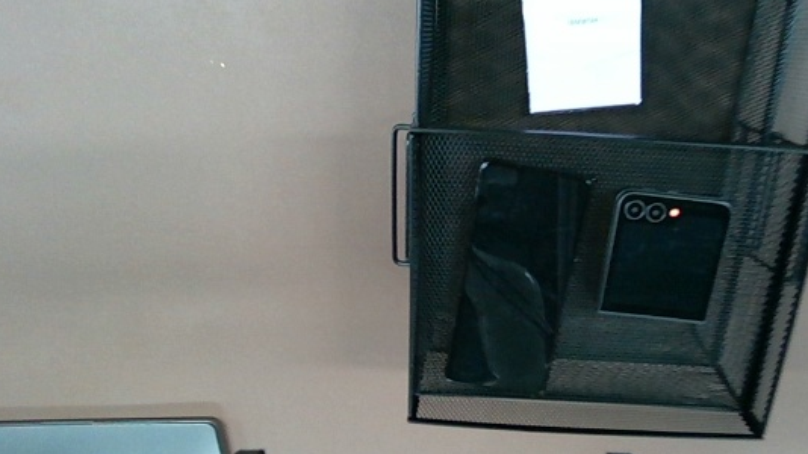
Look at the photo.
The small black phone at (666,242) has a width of 0.070 m.
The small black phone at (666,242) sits 0.366 m from the camera.
